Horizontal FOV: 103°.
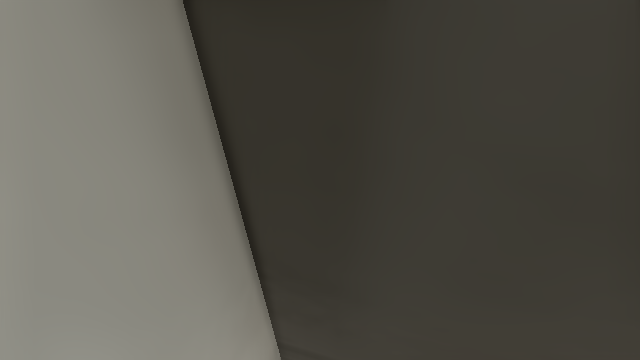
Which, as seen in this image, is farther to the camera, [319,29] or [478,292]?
[478,292]

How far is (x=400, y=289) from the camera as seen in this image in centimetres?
12.2

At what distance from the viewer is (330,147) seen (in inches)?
3.26

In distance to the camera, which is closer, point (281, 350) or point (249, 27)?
point (249, 27)

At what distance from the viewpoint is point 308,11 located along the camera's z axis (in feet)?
0.199

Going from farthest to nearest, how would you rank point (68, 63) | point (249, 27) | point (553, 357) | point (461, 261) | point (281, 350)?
point (281, 350), point (553, 357), point (461, 261), point (249, 27), point (68, 63)

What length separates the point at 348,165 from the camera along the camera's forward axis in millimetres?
85

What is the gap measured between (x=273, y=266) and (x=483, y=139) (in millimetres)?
114

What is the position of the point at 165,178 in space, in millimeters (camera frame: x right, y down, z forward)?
(-43, 0, 71)

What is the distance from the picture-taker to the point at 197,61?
7.5 centimetres

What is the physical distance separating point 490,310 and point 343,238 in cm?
7.3

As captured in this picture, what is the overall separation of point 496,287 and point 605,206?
49 mm

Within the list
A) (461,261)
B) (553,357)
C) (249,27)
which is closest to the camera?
(249,27)

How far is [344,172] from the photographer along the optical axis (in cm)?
8.7

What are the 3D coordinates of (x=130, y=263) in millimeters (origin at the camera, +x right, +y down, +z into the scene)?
(-48, 21, 65)

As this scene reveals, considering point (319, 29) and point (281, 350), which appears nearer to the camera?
point (319, 29)

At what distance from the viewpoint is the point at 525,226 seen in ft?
0.269

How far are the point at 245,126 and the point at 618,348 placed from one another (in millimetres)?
175

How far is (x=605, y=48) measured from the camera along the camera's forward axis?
0.169ft

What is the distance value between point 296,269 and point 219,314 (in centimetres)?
4.1

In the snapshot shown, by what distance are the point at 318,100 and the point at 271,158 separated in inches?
1.15

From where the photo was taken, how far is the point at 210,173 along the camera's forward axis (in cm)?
9.0

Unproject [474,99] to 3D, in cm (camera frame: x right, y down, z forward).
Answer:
(3.8, -2.0, 6.3)
